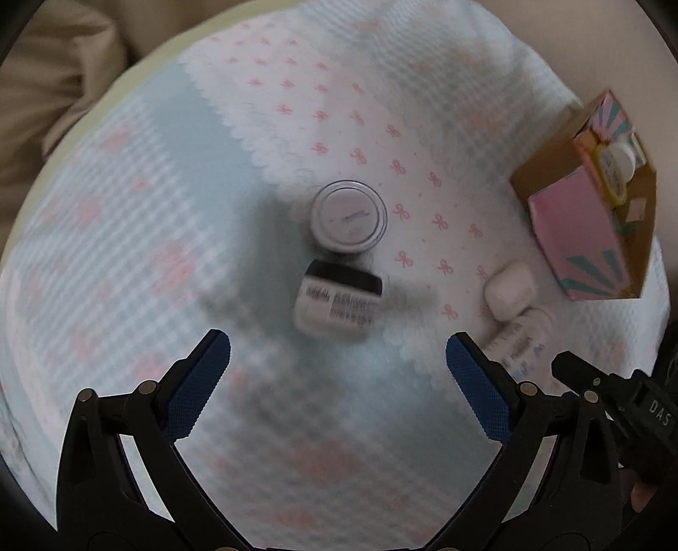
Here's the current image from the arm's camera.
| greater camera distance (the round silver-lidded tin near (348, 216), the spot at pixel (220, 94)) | spot at pixel (220, 94) |
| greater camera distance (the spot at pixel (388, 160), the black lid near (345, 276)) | spot at pixel (388, 160) |
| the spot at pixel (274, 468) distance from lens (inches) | 6.7 |
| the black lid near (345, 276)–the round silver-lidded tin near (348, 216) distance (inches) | 1.6 |
